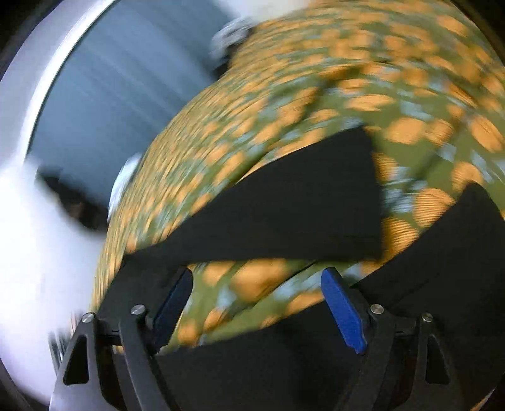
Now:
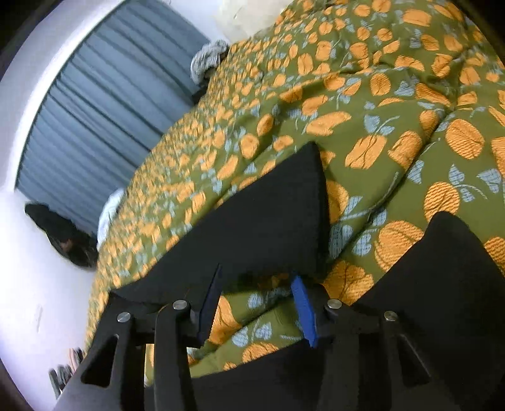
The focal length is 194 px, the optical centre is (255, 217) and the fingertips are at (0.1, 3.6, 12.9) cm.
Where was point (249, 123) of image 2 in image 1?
[289, 93]
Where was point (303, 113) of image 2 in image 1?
[343, 92]
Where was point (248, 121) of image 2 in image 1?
[288, 92]
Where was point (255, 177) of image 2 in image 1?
[298, 144]
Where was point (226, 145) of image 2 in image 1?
[263, 112]
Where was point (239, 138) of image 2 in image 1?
[277, 107]
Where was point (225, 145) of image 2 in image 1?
[261, 112]
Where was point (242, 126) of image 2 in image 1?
[281, 96]
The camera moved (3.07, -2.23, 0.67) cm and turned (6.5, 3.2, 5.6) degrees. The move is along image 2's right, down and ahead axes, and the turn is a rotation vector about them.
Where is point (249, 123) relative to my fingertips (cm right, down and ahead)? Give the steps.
Match in image 1: (289, 93)
Lens distortion: too large to triangulate
Depth ≈ 26.2 cm
Right of the camera ≈ -0.9 cm
Down from the camera ≈ -13.9 cm
Offset = (right, down, depth) - fingertips = (-0.9, -13.9, 26.2) - (0.1, 3.6, 12.9) = (-1.0, -17.5, 13.3) cm
Between the fingers? no
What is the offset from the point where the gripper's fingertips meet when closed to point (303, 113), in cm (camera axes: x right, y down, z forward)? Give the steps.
Match in image 1: (343, 92)
Lens distortion: too large to triangulate
Depth ≈ 21.8 cm
Right of the camera ≈ 6.1 cm
Down from the camera ≈ -13.3 cm
Offset = (right, down, depth) - fingertips = (6.1, -13.3, 21.8) - (0.1, 3.6, 12.9) = (6.0, -16.9, 8.9) cm
Between the fingers? no
